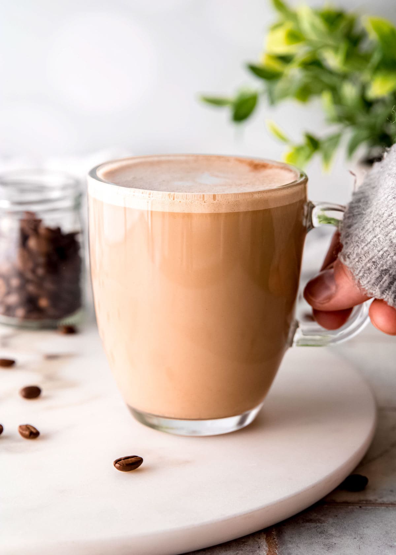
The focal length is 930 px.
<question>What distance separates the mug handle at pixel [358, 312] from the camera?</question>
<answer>38.3 cm.</answer>
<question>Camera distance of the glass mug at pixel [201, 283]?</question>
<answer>33.4 cm.</answer>
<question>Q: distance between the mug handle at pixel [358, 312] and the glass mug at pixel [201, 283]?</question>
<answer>8.2 cm.</answer>
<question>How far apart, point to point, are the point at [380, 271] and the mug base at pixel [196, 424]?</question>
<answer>9.2 cm.</answer>
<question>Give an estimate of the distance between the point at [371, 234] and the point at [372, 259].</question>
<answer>0.9 cm.</answer>
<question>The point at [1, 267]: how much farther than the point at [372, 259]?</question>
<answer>13.7 cm.</answer>
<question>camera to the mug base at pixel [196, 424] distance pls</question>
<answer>36.0 cm.</answer>
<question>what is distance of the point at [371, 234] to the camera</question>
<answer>34.0 cm.</answer>
